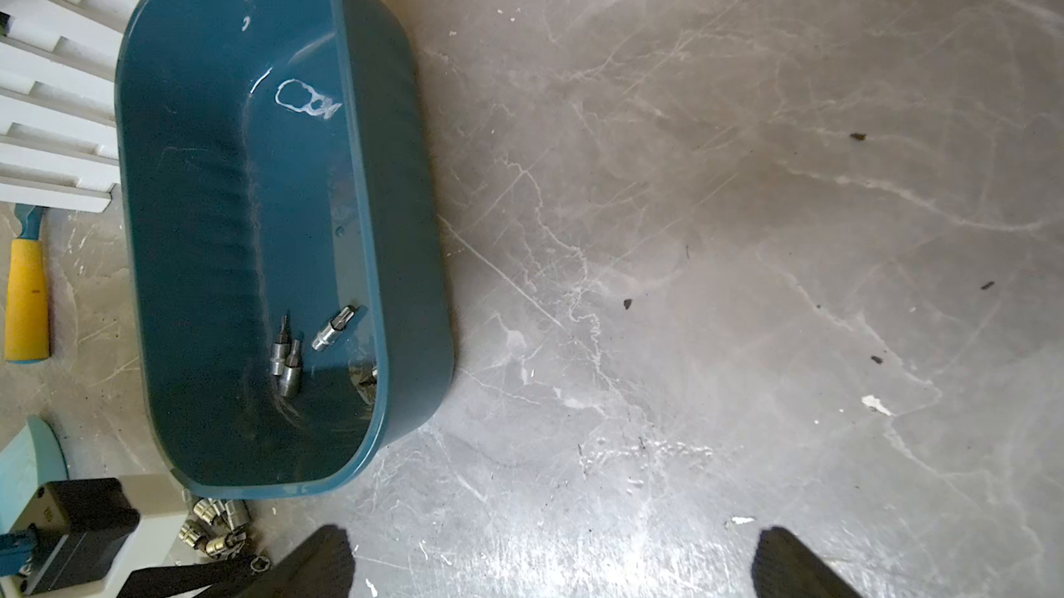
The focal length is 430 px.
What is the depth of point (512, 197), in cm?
22.5
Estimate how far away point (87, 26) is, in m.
0.258
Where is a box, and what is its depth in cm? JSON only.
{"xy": [262, 214], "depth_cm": 28.6}
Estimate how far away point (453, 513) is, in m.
0.238
